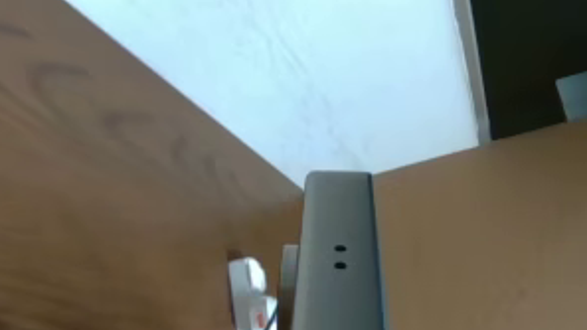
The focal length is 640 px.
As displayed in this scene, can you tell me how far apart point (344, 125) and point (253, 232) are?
22.6cm

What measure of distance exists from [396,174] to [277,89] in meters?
0.442

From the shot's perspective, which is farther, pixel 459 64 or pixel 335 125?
pixel 335 125

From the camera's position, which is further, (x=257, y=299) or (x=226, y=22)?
(x=257, y=299)

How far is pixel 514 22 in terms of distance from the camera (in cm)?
89.0

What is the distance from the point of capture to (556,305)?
1.062m

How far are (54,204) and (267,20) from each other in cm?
31.7

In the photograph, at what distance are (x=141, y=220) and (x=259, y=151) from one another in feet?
1.406

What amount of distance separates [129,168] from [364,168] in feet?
2.079

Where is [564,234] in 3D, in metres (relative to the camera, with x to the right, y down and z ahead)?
(0.476, 0.121, 1.089)

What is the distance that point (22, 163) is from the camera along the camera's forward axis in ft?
1.706

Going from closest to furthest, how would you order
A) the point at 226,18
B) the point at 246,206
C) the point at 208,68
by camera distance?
the point at 226,18, the point at 208,68, the point at 246,206

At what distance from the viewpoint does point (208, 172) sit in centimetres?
86.7

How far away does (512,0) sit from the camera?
2.753 ft

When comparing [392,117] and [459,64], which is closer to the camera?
[459,64]

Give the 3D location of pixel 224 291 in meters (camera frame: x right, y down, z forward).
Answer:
(-0.085, 0.159, 0.815)

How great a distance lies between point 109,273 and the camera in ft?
1.937

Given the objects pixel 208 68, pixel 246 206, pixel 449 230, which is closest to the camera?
pixel 208 68

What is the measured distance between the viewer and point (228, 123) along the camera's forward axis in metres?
0.961

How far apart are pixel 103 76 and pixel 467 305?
75.3cm

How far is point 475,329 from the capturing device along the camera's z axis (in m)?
1.102

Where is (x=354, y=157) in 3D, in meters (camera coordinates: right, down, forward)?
(0.114, -0.014, 1.167)

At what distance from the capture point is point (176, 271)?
0.709 m
